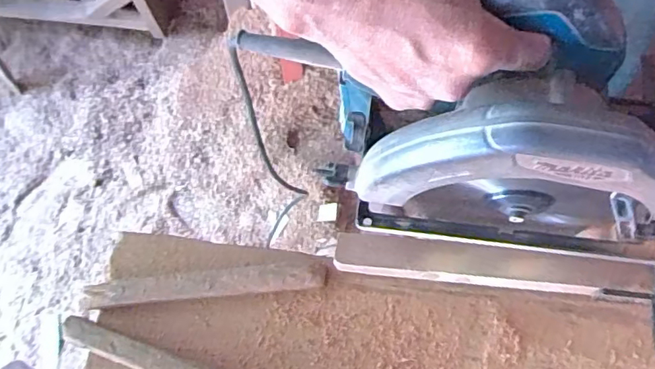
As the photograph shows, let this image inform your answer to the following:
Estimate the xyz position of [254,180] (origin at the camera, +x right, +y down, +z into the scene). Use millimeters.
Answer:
(-164, -8, 1176)

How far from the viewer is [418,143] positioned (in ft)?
0.974

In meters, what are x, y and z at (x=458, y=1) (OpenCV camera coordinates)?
(0.067, -0.093, 0.267)

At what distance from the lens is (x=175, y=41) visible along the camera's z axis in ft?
4.614

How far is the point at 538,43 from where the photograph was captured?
0.945 feet

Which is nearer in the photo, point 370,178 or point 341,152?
point 370,178

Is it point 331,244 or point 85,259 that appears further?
point 85,259

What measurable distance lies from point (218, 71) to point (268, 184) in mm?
305

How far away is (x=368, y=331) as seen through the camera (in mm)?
461

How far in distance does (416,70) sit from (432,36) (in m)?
0.022

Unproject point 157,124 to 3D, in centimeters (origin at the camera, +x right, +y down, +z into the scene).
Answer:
(-42.9, -15.1, 131.9)

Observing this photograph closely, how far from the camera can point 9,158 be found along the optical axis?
133.5cm

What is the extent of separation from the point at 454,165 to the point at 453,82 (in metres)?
0.045

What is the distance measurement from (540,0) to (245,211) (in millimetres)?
981

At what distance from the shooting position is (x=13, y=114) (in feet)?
4.486

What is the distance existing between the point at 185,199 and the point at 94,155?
0.937 ft

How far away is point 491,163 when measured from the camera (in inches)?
10.99

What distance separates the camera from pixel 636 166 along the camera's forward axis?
0.867 feet

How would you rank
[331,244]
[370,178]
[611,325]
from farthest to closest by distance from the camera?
[331,244], [611,325], [370,178]

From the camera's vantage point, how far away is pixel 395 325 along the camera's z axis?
1.516 ft

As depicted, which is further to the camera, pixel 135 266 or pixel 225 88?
pixel 225 88

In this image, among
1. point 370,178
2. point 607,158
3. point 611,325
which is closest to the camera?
point 607,158

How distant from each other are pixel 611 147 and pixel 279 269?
0.967ft
